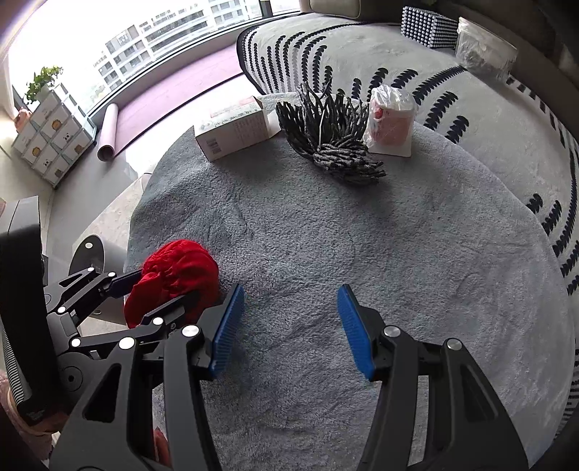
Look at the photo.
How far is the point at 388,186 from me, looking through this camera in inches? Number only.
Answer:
8.7
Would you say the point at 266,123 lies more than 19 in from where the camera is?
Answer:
no
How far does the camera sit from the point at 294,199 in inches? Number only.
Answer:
9.0
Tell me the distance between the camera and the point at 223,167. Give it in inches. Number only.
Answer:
10.4
